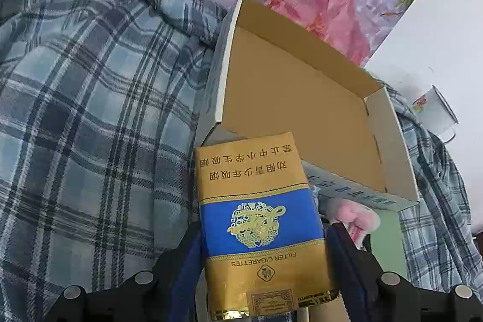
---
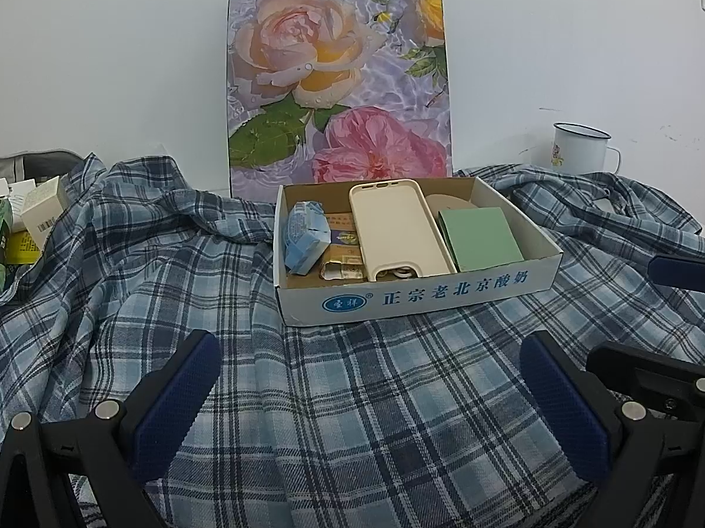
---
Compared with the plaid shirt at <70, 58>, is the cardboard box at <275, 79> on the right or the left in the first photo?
Right
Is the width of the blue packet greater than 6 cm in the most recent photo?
No
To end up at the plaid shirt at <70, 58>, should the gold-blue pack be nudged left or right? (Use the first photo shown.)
Left
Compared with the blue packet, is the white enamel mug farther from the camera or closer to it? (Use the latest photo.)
Farther
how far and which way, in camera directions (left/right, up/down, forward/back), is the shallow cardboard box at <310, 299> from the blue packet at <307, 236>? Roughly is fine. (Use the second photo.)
Right 1 cm; down 4 cm; back 5 cm
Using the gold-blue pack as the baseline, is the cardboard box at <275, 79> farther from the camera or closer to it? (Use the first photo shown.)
Farther
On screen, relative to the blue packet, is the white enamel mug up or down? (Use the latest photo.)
Up
